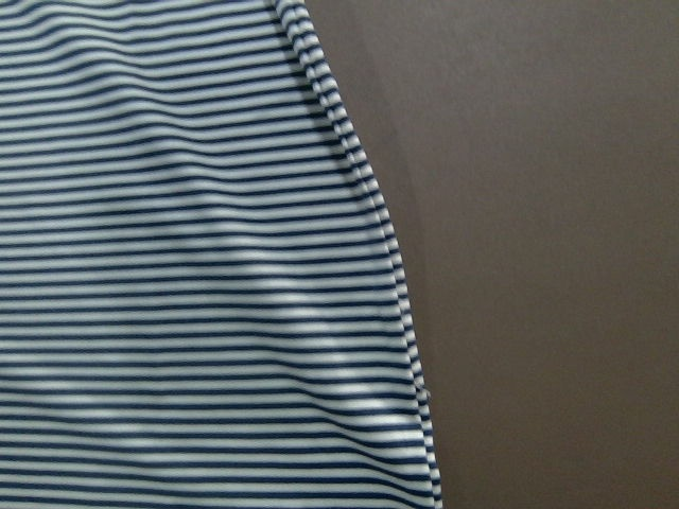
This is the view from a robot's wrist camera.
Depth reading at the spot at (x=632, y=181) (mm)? About 193 millimeters.
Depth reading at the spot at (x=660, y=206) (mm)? About 191 millimeters.
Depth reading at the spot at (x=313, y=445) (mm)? About 200 millimeters.
